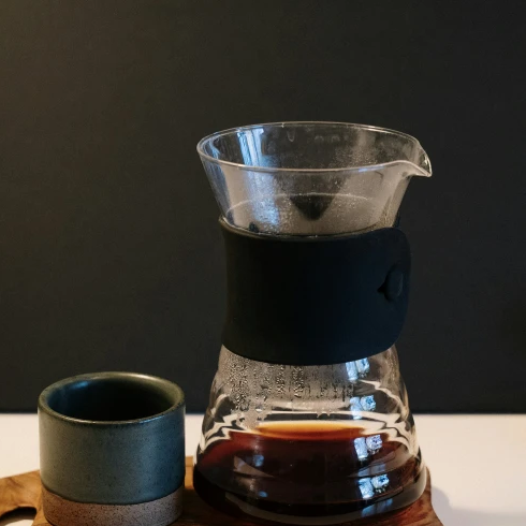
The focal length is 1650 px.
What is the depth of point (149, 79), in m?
1.048
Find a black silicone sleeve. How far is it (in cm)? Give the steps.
Pixel: (315, 295)
Edge pixels: (227, 304), (407, 289)
Size in the image = sqrt((407 - 227)**2 + (304 - 289)**2) = 181 px
True size ~ 9.2 cm
Distance from the camera = focal length * true size / size in the image = 1650 * 9.2 / 181 = 83.9 cm
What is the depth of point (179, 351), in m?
1.113
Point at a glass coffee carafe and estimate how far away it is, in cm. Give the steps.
Pixel: (310, 325)
Edge pixels: (304, 525), (313, 122)
Size in the image = sqrt((313 - 304)**2 + (525 - 122)**2) = 403 px
True size ~ 20.9 cm
Distance from the camera = focal length * true size / size in the image = 1650 * 20.9 / 403 = 85.6 cm
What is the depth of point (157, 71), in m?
1.046
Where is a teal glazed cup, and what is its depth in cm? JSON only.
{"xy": [113, 454], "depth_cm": 84.1}
